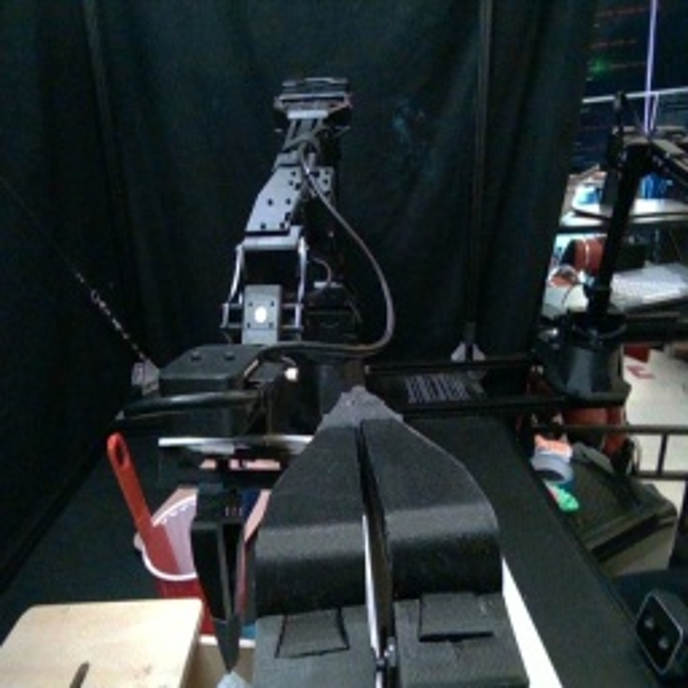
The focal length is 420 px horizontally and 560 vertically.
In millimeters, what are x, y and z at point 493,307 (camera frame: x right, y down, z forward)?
(372, -83, 1041)

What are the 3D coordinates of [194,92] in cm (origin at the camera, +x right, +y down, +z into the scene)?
(-35.3, -45.6, 96.5)

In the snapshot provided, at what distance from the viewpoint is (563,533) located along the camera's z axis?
55.6cm

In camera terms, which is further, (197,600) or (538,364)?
(538,364)

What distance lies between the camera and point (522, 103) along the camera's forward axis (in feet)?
3.179

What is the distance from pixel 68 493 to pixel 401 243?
2.576ft

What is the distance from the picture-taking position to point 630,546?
86.6 centimetres

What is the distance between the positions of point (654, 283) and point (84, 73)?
156.4 centimetres

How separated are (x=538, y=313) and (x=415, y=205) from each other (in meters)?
0.369

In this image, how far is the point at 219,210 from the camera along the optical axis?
1.024 meters

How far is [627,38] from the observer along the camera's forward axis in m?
2.117

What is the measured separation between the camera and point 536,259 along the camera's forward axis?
3.262 ft

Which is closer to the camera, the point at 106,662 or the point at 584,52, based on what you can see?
the point at 106,662

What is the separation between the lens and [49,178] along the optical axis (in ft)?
2.583

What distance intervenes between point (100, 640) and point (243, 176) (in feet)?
2.763

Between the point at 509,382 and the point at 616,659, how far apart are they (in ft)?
2.115

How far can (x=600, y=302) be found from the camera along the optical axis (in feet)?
2.806

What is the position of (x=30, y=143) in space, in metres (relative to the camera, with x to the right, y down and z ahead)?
(-0.571, -0.284, 0.746)

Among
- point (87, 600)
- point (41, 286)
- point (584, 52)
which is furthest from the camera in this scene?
point (584, 52)

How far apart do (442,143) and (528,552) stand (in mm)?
717

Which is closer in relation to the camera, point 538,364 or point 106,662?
point 106,662

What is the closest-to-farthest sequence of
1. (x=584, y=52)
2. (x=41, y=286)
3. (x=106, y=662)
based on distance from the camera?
1. (x=106, y=662)
2. (x=41, y=286)
3. (x=584, y=52)

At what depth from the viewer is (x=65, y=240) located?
2.706ft
